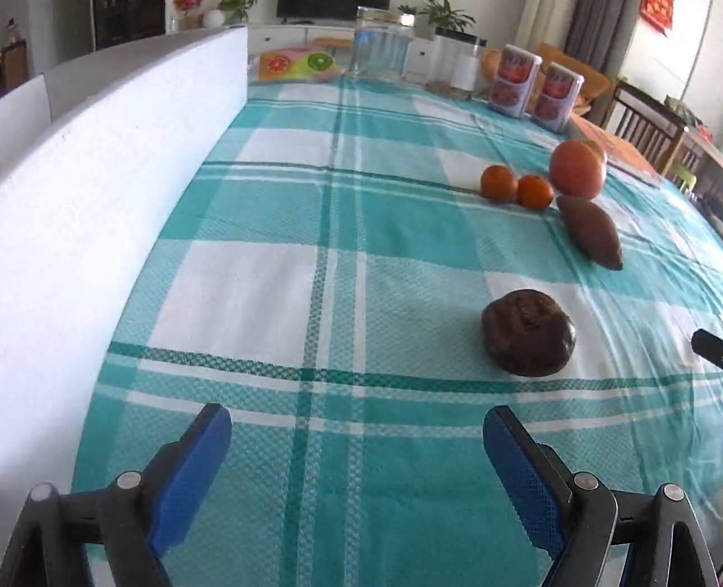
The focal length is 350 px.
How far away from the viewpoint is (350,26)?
7.044 ft

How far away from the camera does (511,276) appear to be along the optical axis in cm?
20.7

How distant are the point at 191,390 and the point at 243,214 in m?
0.122

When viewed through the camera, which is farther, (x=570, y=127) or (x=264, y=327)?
(x=570, y=127)

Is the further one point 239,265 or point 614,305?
point 614,305

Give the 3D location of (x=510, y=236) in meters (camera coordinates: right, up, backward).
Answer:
(0.109, 0.042, -0.236)

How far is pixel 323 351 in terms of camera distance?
0.154m

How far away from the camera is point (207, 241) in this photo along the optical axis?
19.0 cm

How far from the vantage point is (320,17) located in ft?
6.834

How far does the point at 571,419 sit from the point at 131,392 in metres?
0.207

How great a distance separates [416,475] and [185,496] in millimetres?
87

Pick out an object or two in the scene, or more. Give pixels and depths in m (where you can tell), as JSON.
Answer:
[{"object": "white box", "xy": [50, 210]}, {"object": "dark brown fruit", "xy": [529, 333], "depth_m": 0.147}]

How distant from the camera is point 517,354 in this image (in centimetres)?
14.6

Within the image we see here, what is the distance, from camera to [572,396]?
15.1 cm

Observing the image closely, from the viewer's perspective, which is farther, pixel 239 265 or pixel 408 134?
pixel 408 134

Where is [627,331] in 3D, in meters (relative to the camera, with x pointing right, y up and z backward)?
(0.187, -0.024, -0.191)

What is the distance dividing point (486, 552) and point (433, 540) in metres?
0.023

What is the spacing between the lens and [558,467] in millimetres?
71
